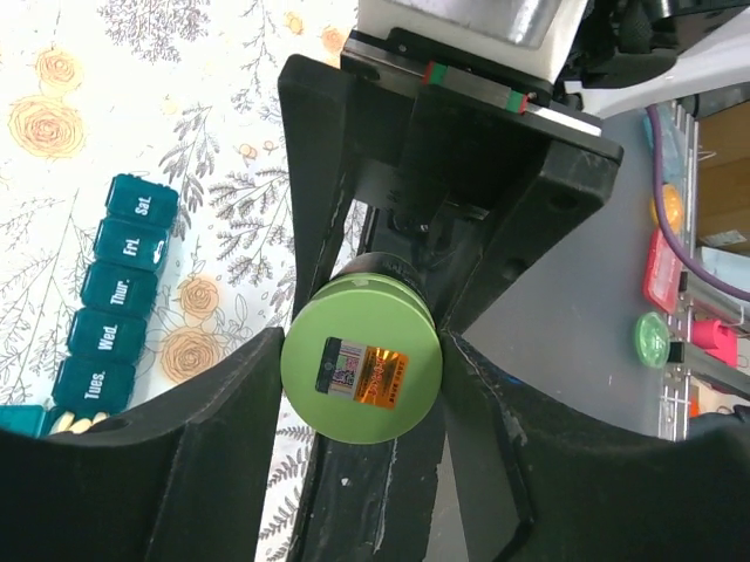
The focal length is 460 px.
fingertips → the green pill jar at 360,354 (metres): 0.012
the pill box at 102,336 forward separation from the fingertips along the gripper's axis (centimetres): 6.7
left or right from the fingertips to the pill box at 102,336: left
